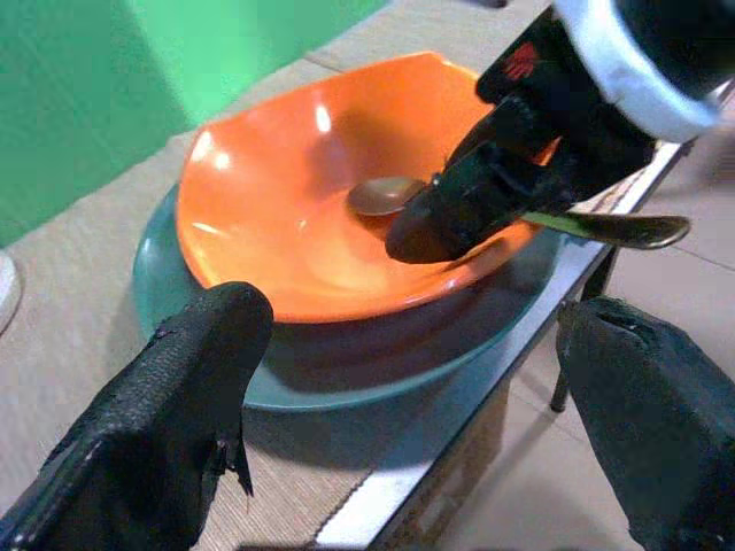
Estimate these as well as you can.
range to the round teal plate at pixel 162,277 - 253 millimeters
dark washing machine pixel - no dark washing machine visible
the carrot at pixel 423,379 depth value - carrot not found
